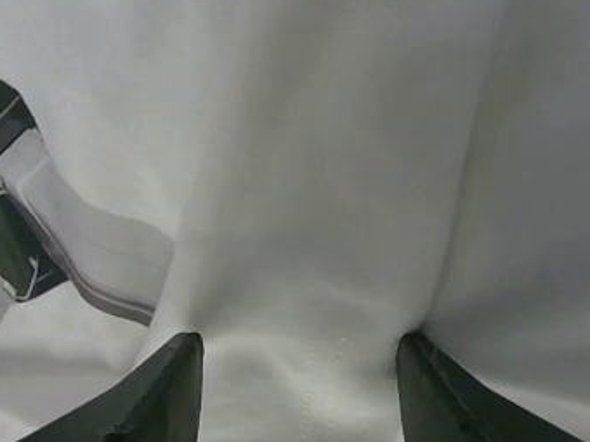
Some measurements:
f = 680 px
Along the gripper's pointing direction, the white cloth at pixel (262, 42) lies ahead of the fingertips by 2.5 cm.
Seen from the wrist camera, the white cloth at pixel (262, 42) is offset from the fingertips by 0.6 cm to the left.
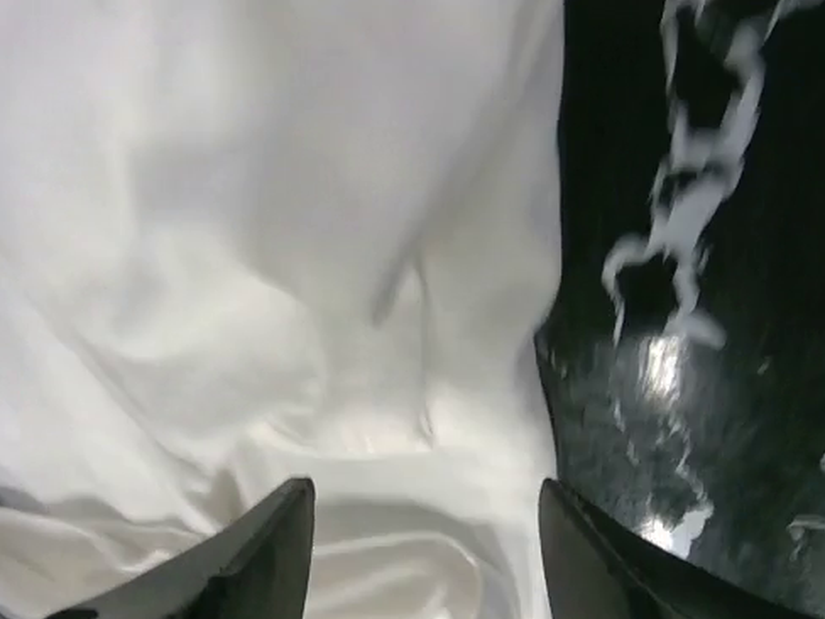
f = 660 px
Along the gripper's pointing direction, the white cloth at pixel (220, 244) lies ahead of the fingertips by 6.3 cm.
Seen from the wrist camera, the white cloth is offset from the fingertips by 5.4 cm to the left.
